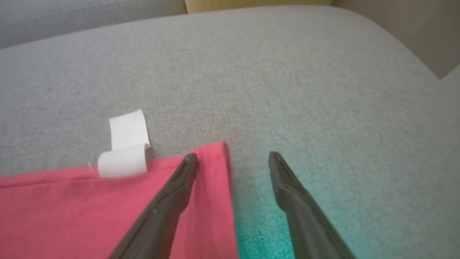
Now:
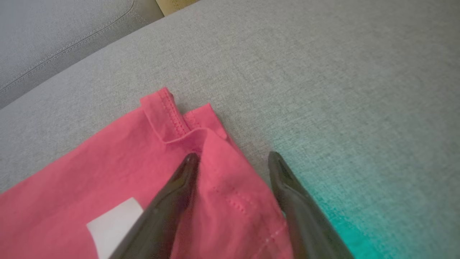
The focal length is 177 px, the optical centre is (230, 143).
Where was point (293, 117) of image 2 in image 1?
[278, 140]
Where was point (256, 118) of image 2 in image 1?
[249, 132]
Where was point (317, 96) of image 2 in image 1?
[301, 128]
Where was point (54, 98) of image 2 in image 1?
[65, 58]
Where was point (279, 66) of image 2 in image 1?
[279, 95]
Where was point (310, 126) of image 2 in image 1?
[290, 150]
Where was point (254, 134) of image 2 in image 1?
[246, 145]
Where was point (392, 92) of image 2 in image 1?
[357, 141]
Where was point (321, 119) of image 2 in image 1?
[299, 147]
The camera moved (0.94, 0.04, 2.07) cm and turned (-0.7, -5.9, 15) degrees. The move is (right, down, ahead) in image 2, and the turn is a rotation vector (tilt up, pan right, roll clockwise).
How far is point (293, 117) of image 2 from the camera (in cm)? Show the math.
Same point in image 1: (278, 140)
Lens distortion: small
Without the rotation = (278, 140) rotated by (0.7, 5.9, -15) degrees = (295, 123)
Disparity in y = 123 − 117 = 6 px, too small to triangulate
Estimated depth ≈ 10.7 cm
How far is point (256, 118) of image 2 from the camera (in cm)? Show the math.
Same point in image 1: (249, 132)
Lens distortion: small
Without the rotation = (249, 132) rotated by (0.7, 5.9, -15) degrees = (264, 123)
Disparity in x = 264 − 256 = 8 px, too small to triangulate
Estimated depth ≈ 11.1 cm
